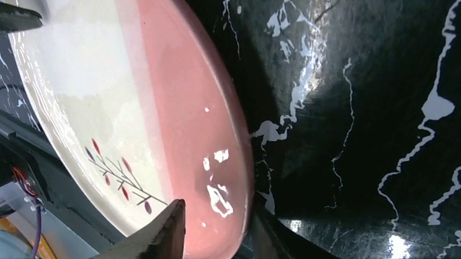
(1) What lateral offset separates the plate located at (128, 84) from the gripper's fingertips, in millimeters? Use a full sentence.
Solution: The sideways correction needed to align the end effector with the plate located at (128, 84) is 45 millimeters left.
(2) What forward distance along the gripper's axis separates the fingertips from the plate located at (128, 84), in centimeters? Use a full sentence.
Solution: Looking down the gripper's axis, the fingertips are behind the plate located at (128, 84) by 5.1 centimeters.
